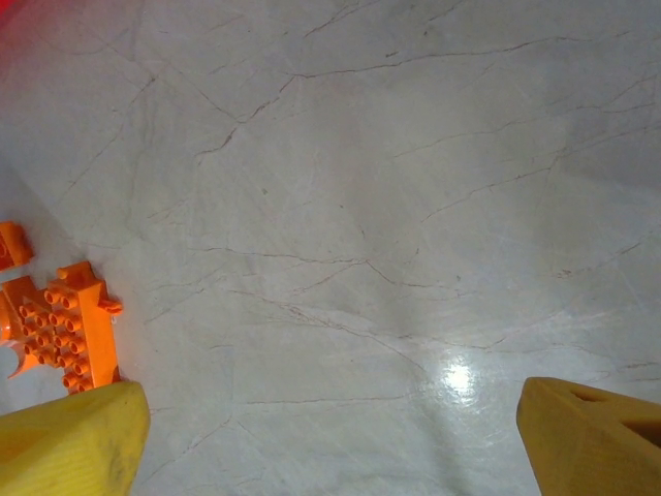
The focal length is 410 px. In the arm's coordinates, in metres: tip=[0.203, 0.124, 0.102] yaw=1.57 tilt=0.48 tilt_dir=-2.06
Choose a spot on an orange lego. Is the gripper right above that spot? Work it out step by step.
Orange lego: pixel (17, 253)
Going straight down, the gripper lands at: (420, 282)
Error right in the image: about -0.281 m
Error up in the image: about -0.011 m (measured parallel to the ground, though from here the point appears above the landing spot)
Image right, in the arm's axes = (cos(yaw), sin(yaw)) = (cos(1.57), sin(1.57)) = (0.001, 1.000)
Image up, in the arm's axes = (-sin(yaw), cos(yaw)) = (-1.000, 0.001)
Move = error right * image right + error up * image up = -0.281 * (0.001, 1.000) + (-0.011) * (-1.000, 0.001) = (0.011, -0.281) m
New position = tip + move = (0.203, 0.124) + (0.011, -0.281) = (0.214, -0.157) m
Distance to move = sqrt(0.011^2 + (-0.281)^2) = 0.281 m
Lined up (within 0.02 m)? 0.281 >= 0.02, so no
